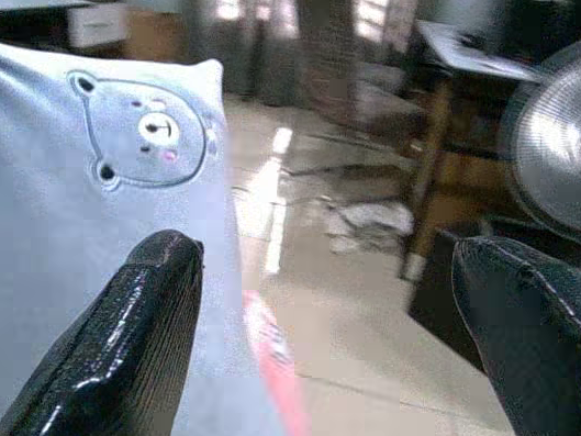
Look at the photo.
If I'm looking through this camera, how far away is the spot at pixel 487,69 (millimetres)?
Approximately 1077mm
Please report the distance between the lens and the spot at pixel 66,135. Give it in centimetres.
Approximately 23.9cm
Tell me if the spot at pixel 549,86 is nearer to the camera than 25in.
No
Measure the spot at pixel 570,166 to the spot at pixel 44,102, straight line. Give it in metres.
Approximately 1.016m
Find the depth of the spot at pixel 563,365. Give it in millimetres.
Approximately 65mm
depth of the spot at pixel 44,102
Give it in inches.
Approximately 9.2in
